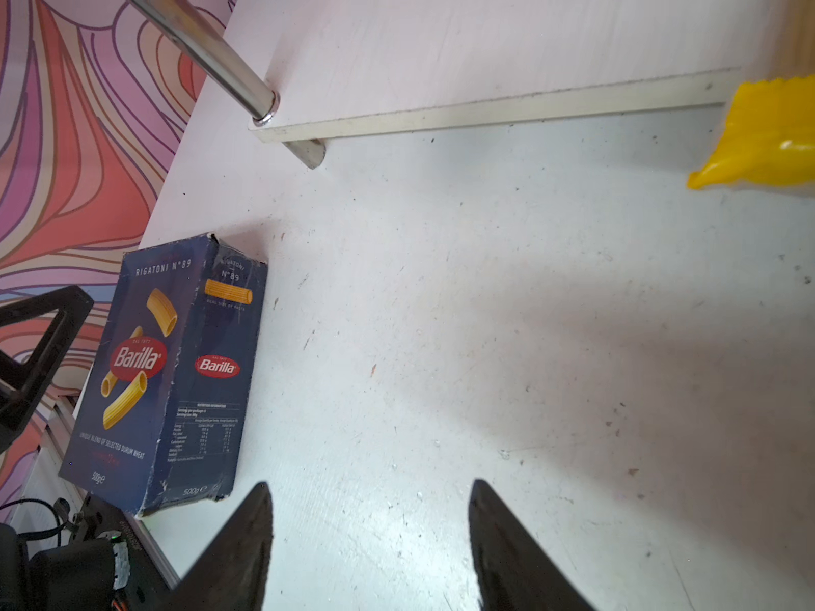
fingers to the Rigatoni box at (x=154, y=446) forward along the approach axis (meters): 0.109
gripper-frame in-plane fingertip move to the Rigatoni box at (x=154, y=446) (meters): left by 0.142, down by 0.101
